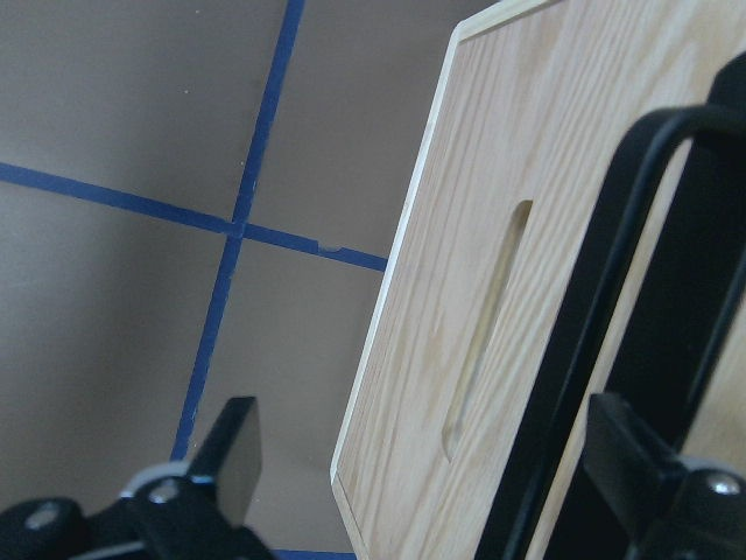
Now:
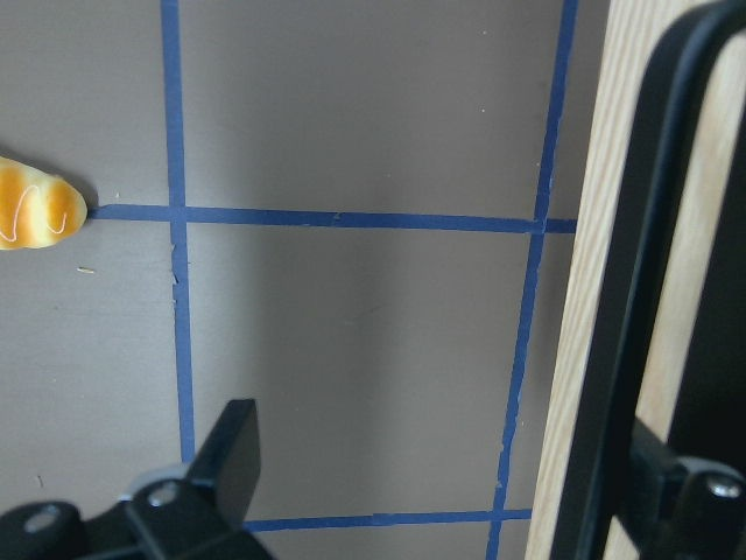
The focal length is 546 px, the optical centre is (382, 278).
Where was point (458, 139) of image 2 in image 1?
[155, 115]
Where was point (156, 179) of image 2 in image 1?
out of view
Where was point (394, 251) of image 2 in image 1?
[62, 220]
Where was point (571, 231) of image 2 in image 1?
[272, 242]
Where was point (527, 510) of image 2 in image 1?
hidden
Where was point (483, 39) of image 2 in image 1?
[195, 18]
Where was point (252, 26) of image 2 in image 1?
out of view
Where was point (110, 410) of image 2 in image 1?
out of view
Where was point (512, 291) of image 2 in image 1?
[199, 293]
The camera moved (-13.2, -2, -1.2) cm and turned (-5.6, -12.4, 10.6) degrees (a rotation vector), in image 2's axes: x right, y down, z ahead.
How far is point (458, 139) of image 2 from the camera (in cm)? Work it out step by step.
In image 1: (155, 115)
Lens distortion: small
Without the rotation = (155, 115) rotated by (5.6, 12.4, -10.6) degrees = (250, 101)
Shift in x = 250 − 458 = -208 px
Pixels from centre = 250 − 382 = -132 px
Depth = (focal length × move right − pixels from centre × move ahead) ÷ shift = (546 × (-13.2) − (-132) × (-1.2)) ÷ (-208) = (-7207.2 − 158.4) ÷ (-208) = -7365.6 ÷ (-208) = 35.4 cm
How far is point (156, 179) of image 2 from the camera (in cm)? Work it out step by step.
In image 1: out of view, so can't triangulate
Depth ≈ 33.6 cm
